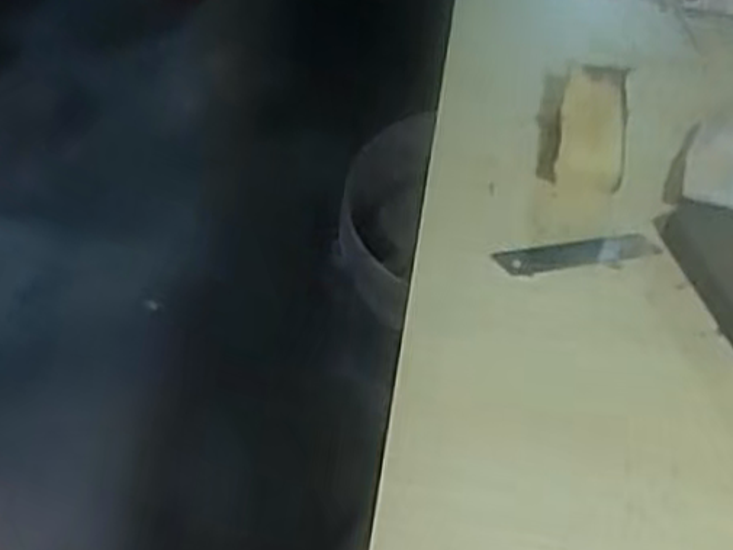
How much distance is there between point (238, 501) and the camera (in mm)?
1614

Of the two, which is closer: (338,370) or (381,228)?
(381,228)

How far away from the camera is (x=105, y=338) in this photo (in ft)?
5.640

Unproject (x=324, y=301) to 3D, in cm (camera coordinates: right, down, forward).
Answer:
(-6.4, 4.0, 162.4)

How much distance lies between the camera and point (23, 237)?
182.8 cm

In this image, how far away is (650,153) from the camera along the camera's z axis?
663mm

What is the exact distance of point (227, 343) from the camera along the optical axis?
1.674m

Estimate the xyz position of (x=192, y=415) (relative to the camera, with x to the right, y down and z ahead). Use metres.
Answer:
(-0.271, 0.219, 1.676)

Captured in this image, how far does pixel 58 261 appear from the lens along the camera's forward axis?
1.795 meters

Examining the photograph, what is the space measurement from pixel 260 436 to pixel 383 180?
21.06 inches

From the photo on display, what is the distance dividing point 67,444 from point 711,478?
4.209 ft

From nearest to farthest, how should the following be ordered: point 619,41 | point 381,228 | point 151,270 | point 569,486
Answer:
point 569,486
point 619,41
point 381,228
point 151,270

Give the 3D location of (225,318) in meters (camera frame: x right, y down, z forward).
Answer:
(-0.221, 0.068, 1.681)

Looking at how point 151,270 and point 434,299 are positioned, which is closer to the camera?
point 434,299

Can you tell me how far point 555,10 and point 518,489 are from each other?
15.45 inches

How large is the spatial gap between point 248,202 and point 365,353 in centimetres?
34.3

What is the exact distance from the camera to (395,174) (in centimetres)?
125.7

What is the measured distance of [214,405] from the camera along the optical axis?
167.1cm

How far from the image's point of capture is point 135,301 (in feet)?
5.635

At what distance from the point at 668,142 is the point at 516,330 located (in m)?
0.165

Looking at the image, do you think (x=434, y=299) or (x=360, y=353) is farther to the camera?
(x=360, y=353)

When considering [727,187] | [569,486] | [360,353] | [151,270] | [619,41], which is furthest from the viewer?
[151,270]

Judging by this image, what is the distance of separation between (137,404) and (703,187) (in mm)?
1225
